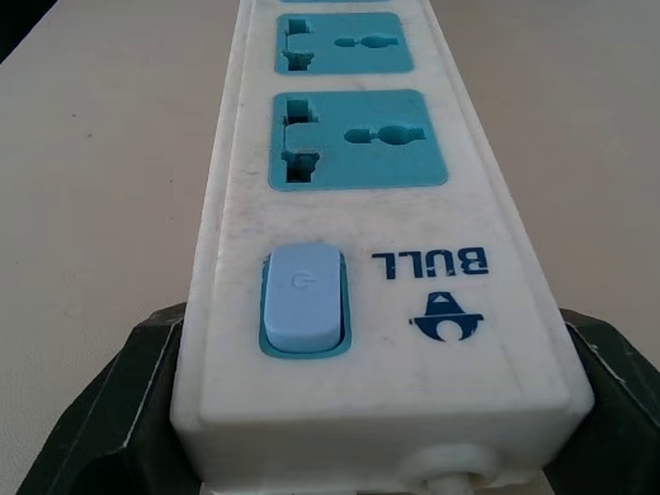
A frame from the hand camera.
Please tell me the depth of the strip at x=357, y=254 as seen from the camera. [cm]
7.7 centimetres
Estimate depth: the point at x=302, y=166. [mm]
95 millimetres
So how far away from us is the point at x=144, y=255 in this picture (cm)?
13.2 centimetres
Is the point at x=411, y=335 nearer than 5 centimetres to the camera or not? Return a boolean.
False
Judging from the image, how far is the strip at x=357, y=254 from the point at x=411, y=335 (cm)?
1.6 centimetres
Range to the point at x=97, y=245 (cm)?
13.4 centimetres
